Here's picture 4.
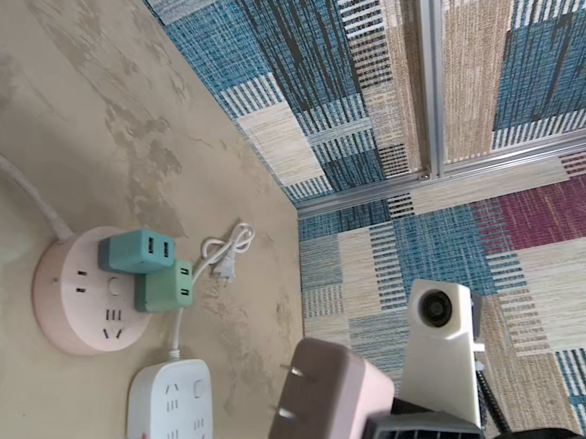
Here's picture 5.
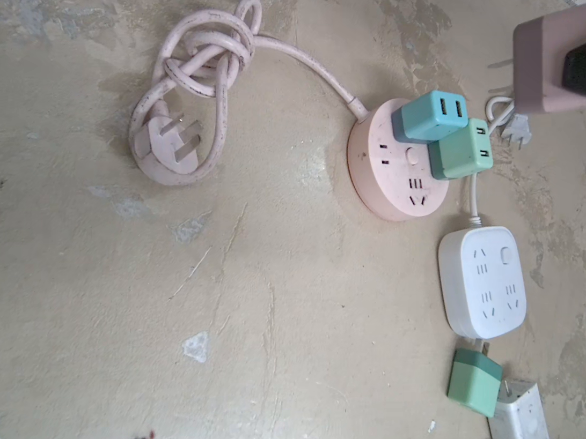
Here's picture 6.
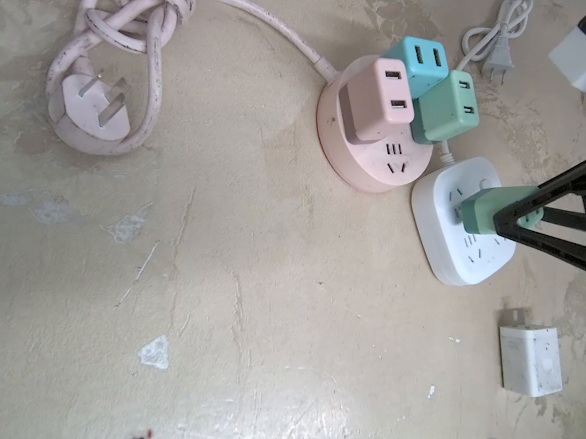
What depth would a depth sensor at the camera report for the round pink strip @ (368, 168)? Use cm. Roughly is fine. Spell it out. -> twenty-seven centimetres
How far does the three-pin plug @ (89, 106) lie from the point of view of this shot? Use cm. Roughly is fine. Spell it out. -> nineteen centimetres
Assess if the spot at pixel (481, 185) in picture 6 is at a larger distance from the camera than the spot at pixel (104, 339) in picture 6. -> yep
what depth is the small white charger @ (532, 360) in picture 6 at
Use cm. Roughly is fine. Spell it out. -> thirty-two centimetres
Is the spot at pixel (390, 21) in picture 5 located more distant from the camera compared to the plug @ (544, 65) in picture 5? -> yep
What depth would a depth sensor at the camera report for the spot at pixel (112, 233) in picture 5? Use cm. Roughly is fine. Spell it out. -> twenty-two centimetres
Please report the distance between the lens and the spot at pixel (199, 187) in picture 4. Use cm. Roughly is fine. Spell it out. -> fifty-four centimetres
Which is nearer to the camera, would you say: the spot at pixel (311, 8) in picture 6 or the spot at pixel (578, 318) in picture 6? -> the spot at pixel (311, 8) in picture 6
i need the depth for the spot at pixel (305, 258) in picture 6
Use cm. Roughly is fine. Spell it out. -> twenty-seven centimetres
